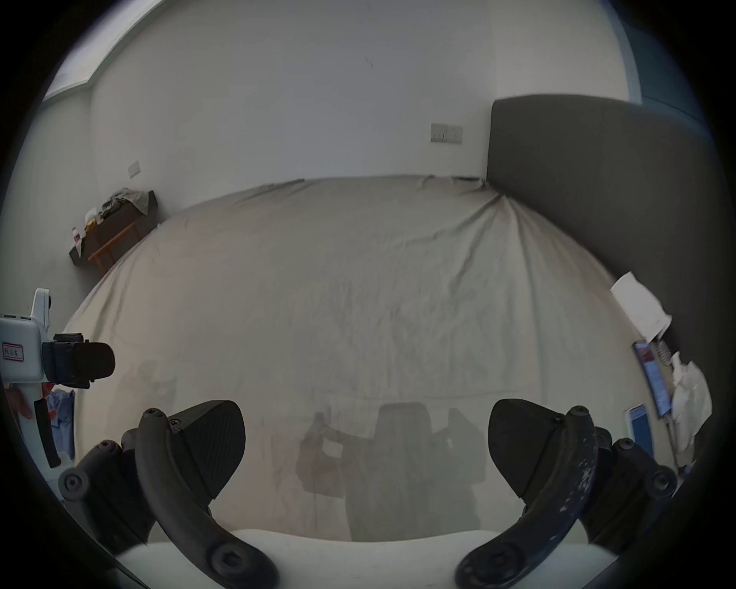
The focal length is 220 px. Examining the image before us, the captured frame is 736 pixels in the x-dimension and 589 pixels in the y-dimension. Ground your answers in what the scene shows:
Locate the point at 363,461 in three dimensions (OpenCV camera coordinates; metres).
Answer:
(-0.004, 0.145, 0.153)

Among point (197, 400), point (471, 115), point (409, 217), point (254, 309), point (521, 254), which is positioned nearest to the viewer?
point (197, 400)

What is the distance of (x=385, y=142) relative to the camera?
0.937m

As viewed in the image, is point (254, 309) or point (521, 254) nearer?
point (254, 309)

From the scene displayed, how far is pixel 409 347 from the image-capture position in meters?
0.246

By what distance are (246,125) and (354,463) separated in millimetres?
1420

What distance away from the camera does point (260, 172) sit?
101.4 centimetres

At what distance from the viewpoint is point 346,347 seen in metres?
0.250

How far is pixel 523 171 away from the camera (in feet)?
2.148

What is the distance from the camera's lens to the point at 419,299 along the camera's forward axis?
309 mm

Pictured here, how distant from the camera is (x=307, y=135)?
0.902m

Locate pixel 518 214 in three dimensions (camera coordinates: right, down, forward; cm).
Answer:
(51.8, -27.6, 60.4)

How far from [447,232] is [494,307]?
254mm

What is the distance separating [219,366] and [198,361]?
0.042 metres

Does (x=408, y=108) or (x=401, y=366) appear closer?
(x=401, y=366)

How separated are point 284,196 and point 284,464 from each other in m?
0.936

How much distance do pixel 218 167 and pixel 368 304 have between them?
53.44 inches

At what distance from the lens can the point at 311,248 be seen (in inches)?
17.47

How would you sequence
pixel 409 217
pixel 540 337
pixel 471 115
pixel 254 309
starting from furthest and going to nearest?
pixel 471 115 → pixel 409 217 → pixel 254 309 → pixel 540 337

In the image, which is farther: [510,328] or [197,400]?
[510,328]

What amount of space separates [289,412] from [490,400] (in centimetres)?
20.6

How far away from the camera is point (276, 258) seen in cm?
42.2

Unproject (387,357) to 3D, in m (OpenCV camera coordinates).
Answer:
(0.022, 0.071, 0.237)
